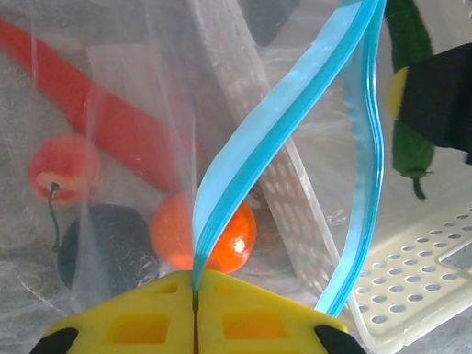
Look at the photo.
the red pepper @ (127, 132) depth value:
26 centimetres
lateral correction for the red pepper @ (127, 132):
left: 5 centimetres
